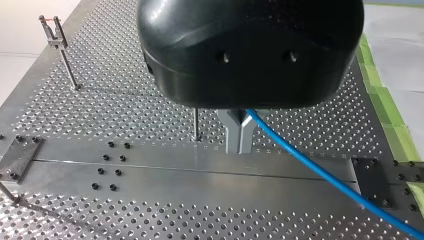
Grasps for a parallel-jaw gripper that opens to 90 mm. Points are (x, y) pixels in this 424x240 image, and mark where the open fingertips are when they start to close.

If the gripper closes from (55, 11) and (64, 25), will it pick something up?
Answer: No

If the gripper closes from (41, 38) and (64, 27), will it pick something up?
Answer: Yes

